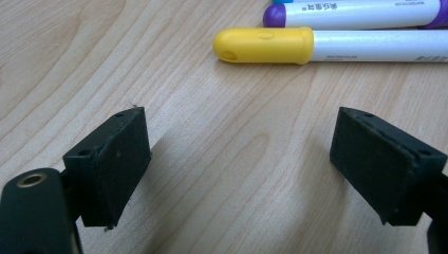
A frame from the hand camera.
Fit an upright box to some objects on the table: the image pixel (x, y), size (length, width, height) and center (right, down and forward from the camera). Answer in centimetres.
yellow marker: [294, 46]; [4.6, 1.3, 1.7]; [1.8, -3.7, 11.2] cm

